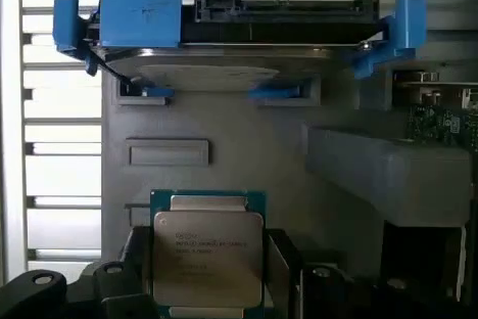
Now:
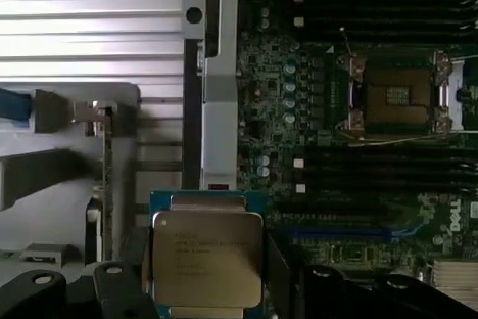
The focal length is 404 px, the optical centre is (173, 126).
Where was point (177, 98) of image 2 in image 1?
[464, 61]
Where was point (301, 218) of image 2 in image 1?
out of view
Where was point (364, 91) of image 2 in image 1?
out of view
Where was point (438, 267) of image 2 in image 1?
out of view
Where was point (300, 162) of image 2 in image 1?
out of view
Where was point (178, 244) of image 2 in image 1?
moved
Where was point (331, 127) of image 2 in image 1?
out of view
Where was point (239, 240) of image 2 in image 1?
moved
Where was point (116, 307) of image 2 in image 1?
on the gripper
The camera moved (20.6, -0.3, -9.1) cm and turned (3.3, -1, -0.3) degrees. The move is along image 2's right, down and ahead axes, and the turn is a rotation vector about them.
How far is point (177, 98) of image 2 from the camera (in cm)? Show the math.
In image 1: (464, 61)
Lens distortion: small
Corrected for the turn = (464, 61) rotated by (-3.3, 1, 0.3) degrees = (473, 86)
Parallax in x = 473 - 177 = 296 px
Pixels from centre = 473 - 173 = 300 px
Depth = (focal length · move right - pixels from centre · move ahead) / parallax = (404 · 20.6 - 300 · (-9.1)) / 296 = (8322.4 - (-2730)) / 296 = 11052.4 / 296 = 37.3 cm
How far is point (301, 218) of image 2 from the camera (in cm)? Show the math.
In image 1: out of view, so can't triangulate
Depth by eye ≈ 34.3 cm
